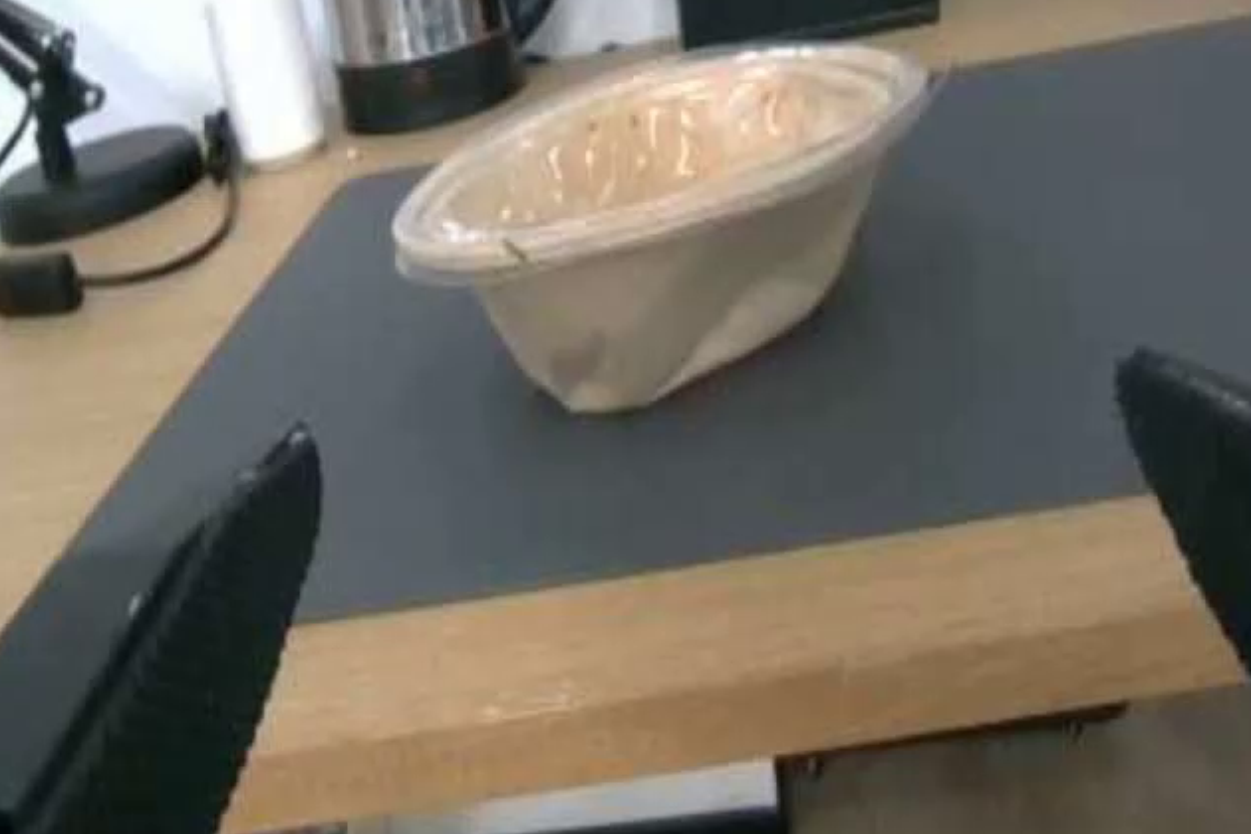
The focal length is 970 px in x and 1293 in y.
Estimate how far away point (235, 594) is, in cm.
9.6
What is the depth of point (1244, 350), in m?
0.312
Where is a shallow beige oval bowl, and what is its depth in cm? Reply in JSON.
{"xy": [662, 205], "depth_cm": 29.3}
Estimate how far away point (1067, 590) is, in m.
0.247
